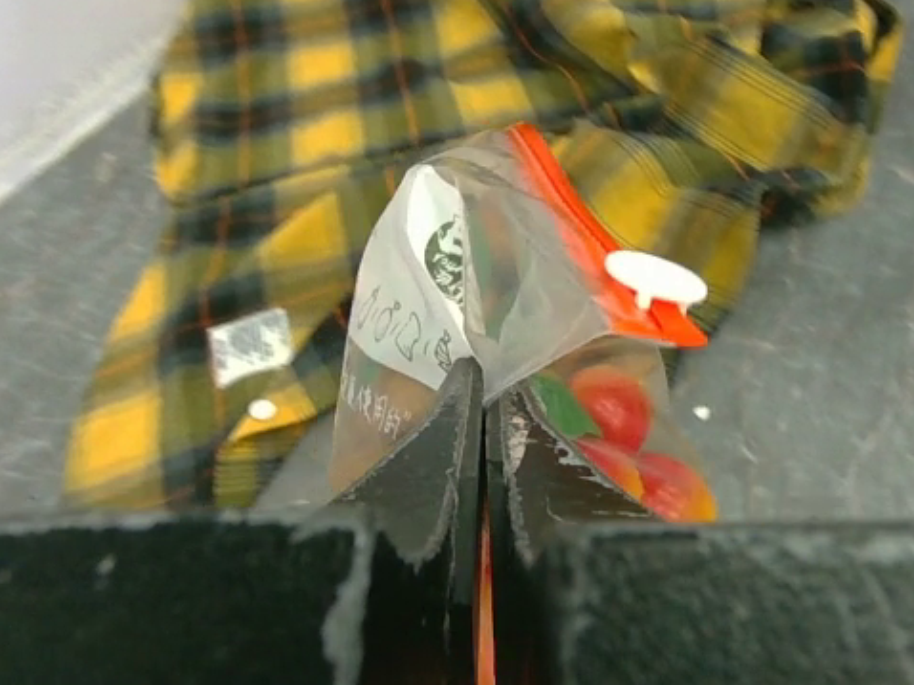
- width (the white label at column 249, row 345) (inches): 1.9
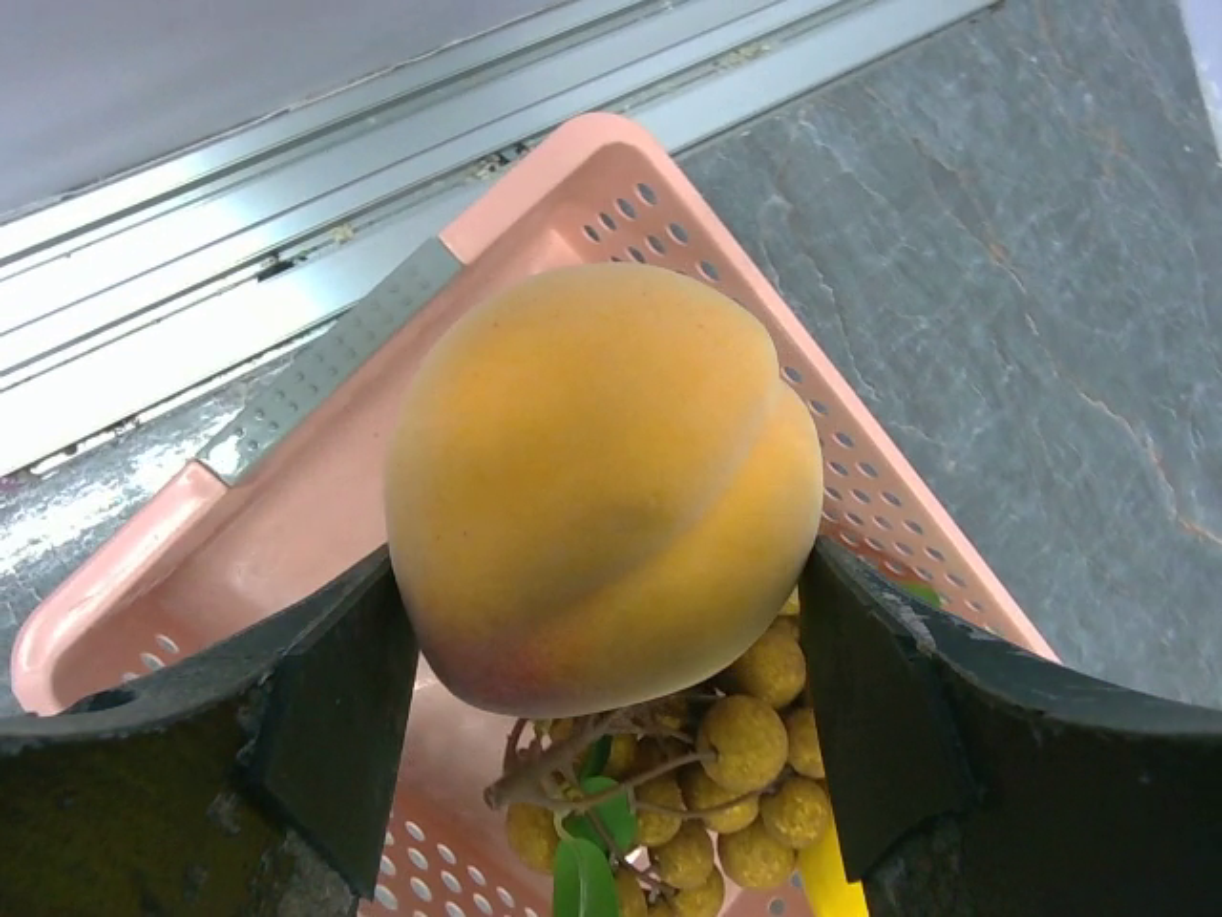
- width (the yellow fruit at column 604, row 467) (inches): 2.7
